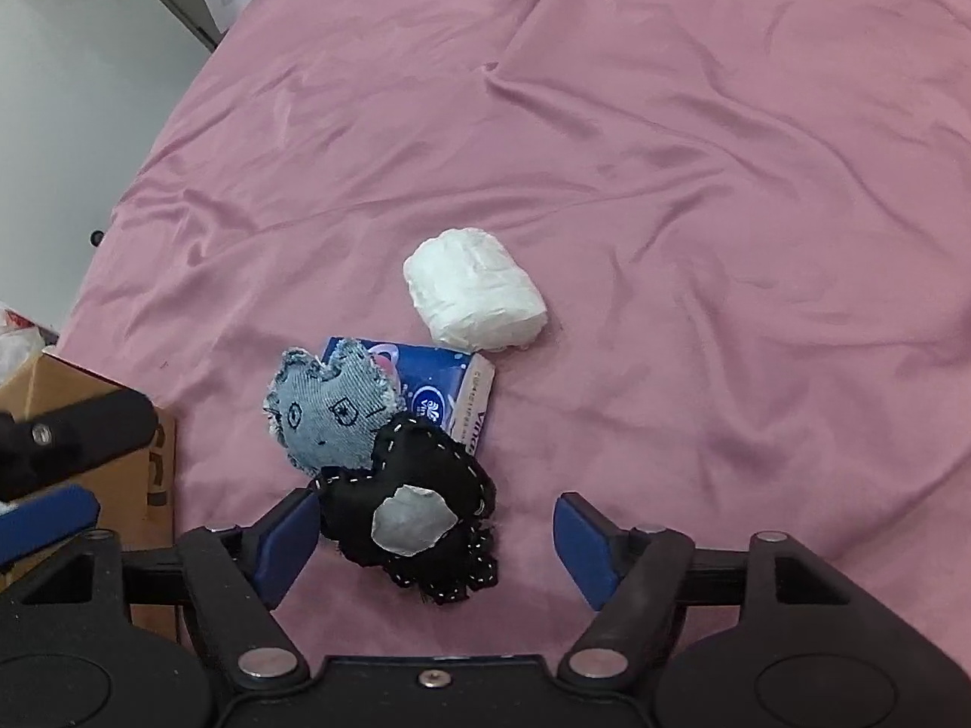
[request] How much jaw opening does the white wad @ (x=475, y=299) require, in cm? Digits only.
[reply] 4.0
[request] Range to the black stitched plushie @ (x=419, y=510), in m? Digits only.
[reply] 0.168
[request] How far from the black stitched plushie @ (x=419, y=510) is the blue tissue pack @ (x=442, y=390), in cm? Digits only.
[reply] 4.6
